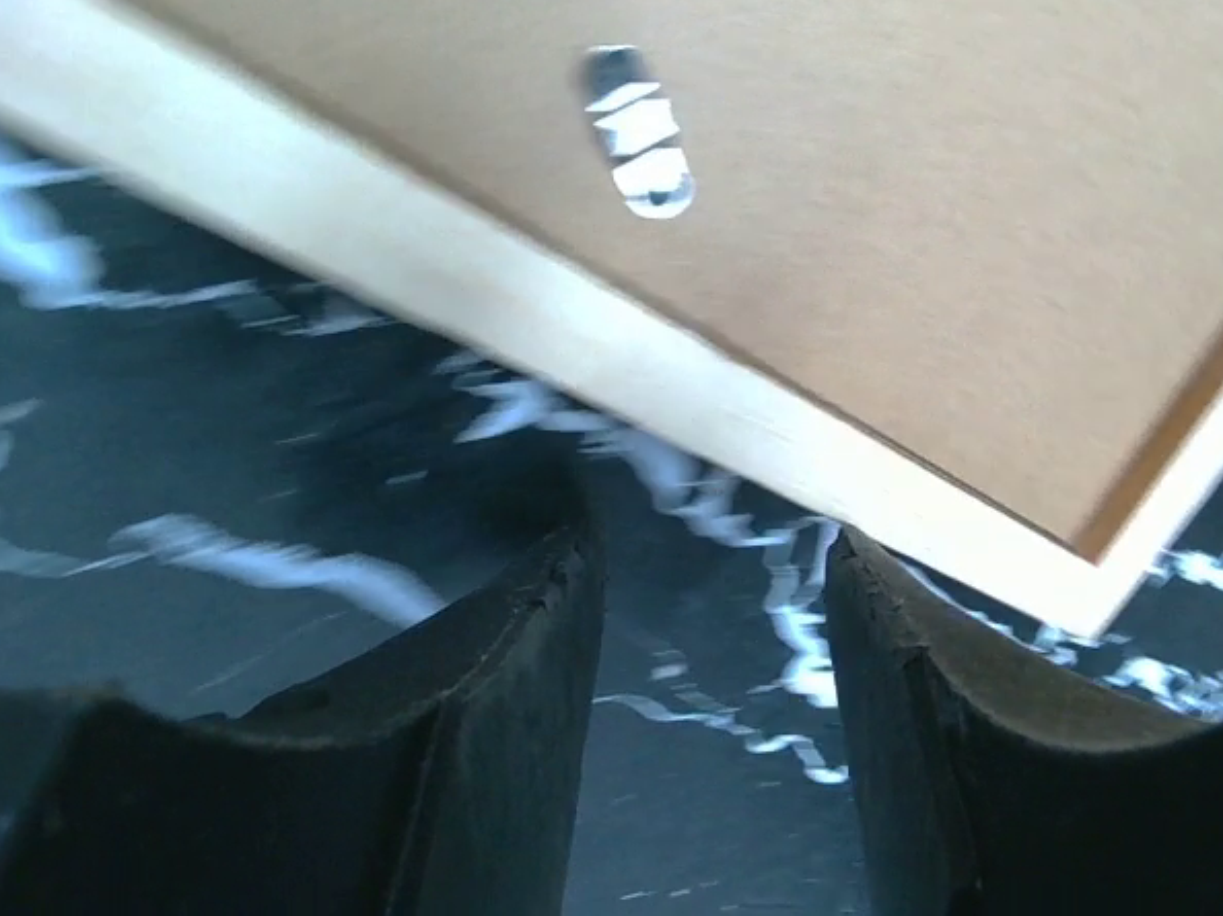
<question>Tell me the distance between the brown backing board seen at (x=1028, y=124) and the small metal clip seen at (x=629, y=103). Measure in meters.</question>
<answer>0.066</answer>
<question>Which object has the greater depth, the small metal clip seen at (x=629, y=103) or the brown backing board seen at (x=1028, y=124)?</question>
<answer>brown backing board</answer>
<question>Give me the width of the small metal clip seen at (x=629, y=103), please. Measure in meters.</question>
<answer>0.010</answer>
<question>Along whichever side is longest, how long is the small metal clip seen at (x=629, y=103), in meters?</question>
<answer>0.024</answer>
